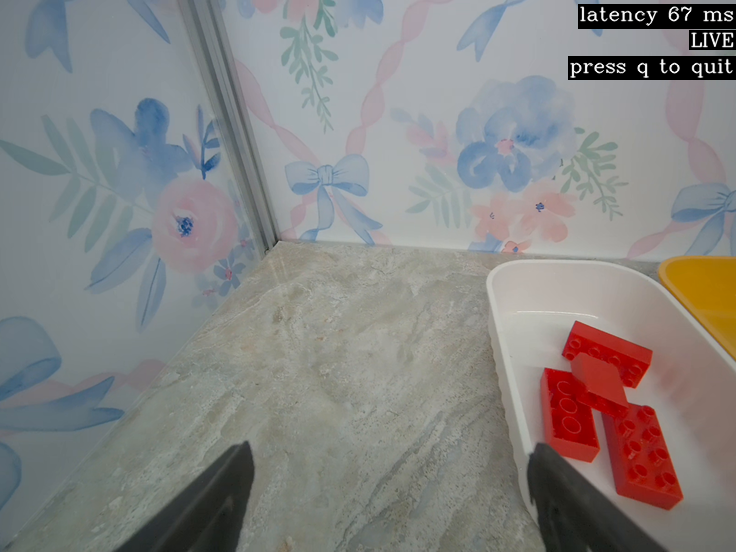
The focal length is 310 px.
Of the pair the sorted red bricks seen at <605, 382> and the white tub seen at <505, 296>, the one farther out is the white tub.
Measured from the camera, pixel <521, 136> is 16.0 in away.
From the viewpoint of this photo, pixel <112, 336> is 13.9 in away.
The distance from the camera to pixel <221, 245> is 19.7 in.
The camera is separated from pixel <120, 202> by 13.8 in.
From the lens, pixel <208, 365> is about 13.7 in away.
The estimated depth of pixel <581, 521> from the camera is 2.5 in.
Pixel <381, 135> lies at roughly 17.9 in from the camera.
